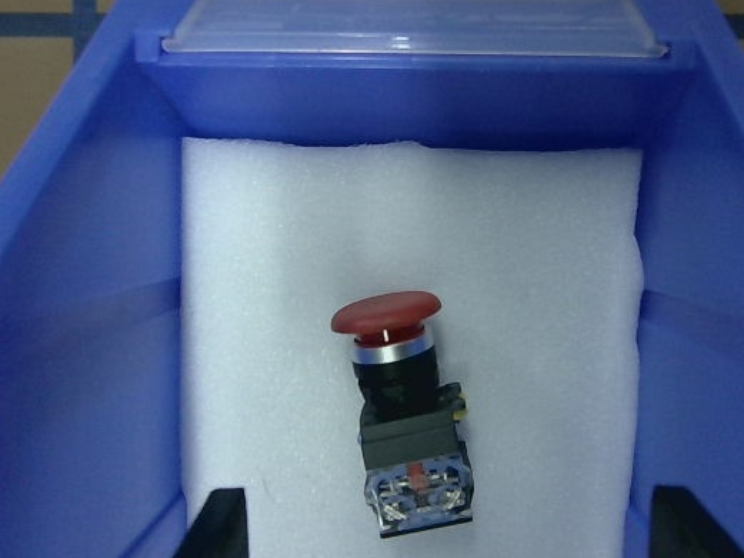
Q: The red button located at (x=386, y=318) is how far from the camera?
A: 212 millimetres
Q: Looking at the red button located at (x=386, y=318), how wide is it?
A: 16 millimetres
Q: Guess the length of the red button located at (x=386, y=318).
A: 35 millimetres
